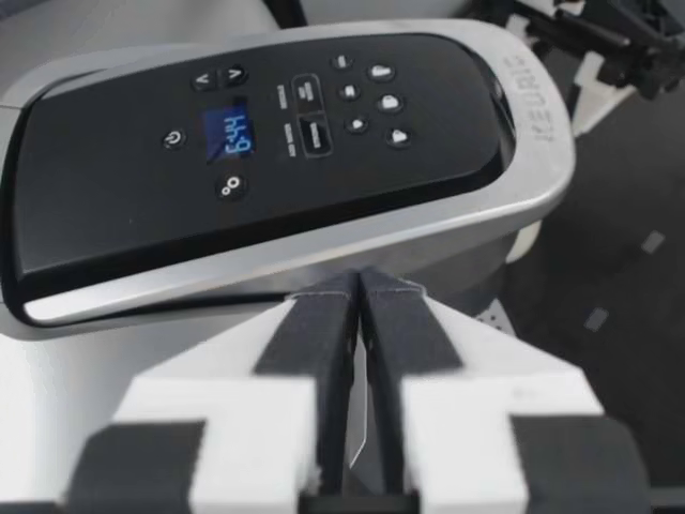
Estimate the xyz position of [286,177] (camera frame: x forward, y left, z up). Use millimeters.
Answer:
(228, 26, 25)

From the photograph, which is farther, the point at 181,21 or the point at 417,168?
the point at 181,21

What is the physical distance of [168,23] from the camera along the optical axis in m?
0.295

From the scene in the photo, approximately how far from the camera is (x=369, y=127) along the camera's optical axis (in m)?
0.237

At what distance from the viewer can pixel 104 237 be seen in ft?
0.739

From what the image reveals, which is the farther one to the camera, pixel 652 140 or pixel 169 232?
pixel 652 140

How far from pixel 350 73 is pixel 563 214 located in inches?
13.03

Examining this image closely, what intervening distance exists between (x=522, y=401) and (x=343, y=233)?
0.162 meters

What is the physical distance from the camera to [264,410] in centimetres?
6.2

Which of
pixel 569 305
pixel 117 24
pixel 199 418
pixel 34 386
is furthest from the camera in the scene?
pixel 569 305

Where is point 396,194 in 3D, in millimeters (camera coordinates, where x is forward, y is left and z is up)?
(225, -11, 19)

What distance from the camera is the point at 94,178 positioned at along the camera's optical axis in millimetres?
237

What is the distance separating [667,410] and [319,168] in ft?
1.120

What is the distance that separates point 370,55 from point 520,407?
21.2cm

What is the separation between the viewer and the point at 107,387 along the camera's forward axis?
0.210 meters

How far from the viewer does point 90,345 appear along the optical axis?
0.213 metres

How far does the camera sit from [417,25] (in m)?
0.267

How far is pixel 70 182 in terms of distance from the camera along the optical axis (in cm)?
23.9

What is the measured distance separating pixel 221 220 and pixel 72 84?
10.0 centimetres

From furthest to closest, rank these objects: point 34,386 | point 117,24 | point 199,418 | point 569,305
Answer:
1. point 569,305
2. point 117,24
3. point 34,386
4. point 199,418

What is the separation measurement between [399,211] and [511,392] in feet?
0.532

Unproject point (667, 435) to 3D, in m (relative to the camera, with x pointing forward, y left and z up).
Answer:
(0.448, -0.199, -0.120)

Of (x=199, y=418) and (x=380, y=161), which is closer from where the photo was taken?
(x=199, y=418)
